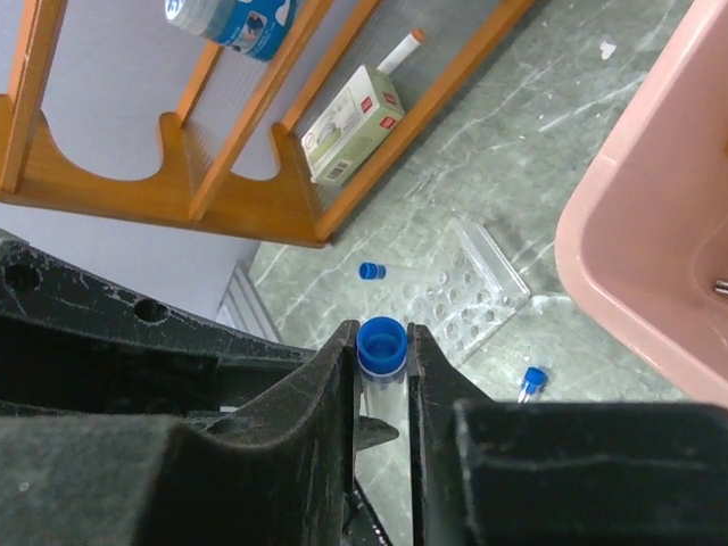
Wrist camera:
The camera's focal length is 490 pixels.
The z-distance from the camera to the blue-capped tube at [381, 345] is 130 mm.
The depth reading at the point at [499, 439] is 32 mm.
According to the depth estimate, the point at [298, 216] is 549 mm from the camera.
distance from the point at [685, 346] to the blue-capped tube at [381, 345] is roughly 104 mm
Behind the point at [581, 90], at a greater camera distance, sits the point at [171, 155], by 157 mm.
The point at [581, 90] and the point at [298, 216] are 316 mm apart.
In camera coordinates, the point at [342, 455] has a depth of 97 mm.
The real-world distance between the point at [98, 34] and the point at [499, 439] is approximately 593 mm.
